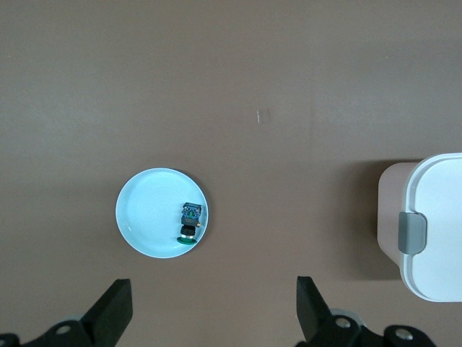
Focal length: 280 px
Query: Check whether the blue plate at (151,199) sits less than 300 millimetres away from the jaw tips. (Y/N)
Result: N
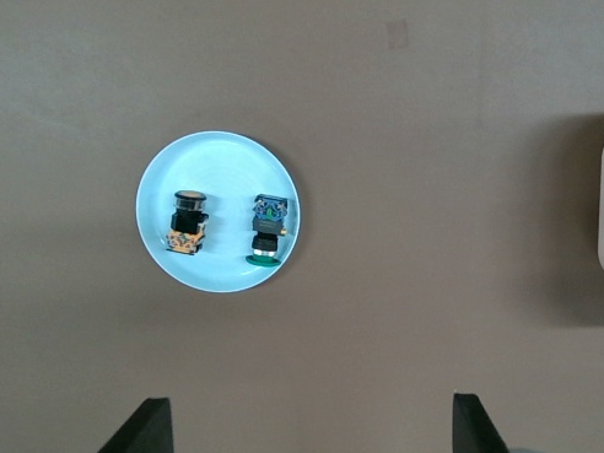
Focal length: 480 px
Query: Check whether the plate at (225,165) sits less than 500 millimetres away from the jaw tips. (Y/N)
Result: Y
